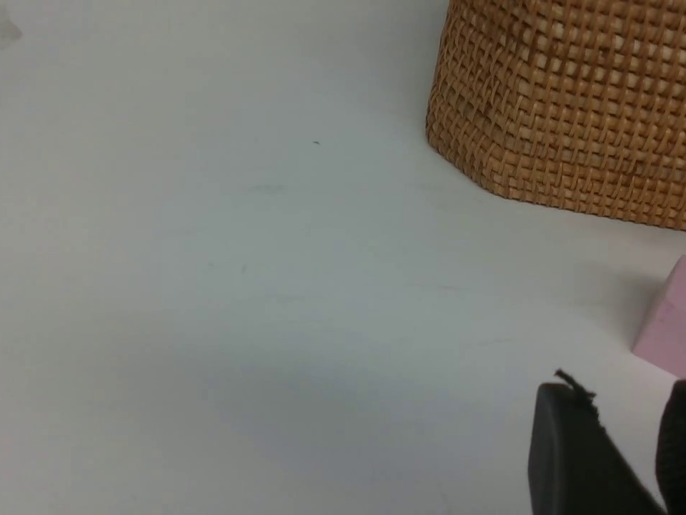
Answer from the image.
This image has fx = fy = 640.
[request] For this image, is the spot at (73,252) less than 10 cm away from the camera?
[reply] nope
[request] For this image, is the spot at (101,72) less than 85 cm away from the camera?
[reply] yep
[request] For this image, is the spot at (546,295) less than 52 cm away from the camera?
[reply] yep
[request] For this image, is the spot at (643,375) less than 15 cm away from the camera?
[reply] nope
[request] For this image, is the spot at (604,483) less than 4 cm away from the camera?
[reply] nope
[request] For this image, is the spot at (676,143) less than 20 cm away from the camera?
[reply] nope
